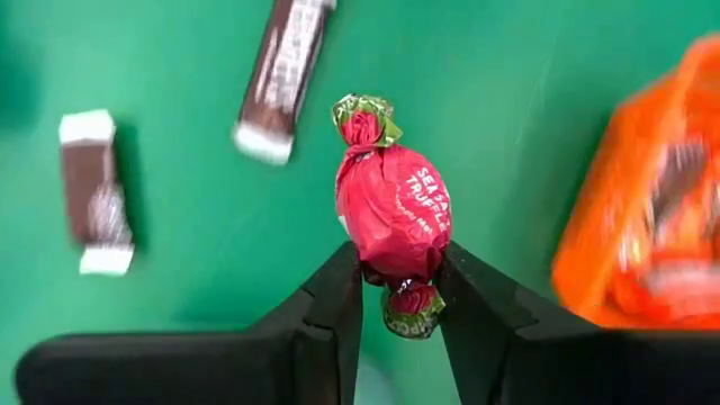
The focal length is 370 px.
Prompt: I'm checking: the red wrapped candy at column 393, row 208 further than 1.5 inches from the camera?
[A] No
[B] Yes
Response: B

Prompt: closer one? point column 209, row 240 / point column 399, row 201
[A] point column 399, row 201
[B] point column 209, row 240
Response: A

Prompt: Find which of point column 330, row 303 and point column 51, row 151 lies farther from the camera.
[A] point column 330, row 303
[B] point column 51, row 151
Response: B

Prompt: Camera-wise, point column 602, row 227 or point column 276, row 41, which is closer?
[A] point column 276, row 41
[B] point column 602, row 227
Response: B

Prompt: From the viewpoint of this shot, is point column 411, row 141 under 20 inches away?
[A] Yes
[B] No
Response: A

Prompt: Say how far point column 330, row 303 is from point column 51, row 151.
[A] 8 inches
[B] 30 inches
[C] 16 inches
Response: A

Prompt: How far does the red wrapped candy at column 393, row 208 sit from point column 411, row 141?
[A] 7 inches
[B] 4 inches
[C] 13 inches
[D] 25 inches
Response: B

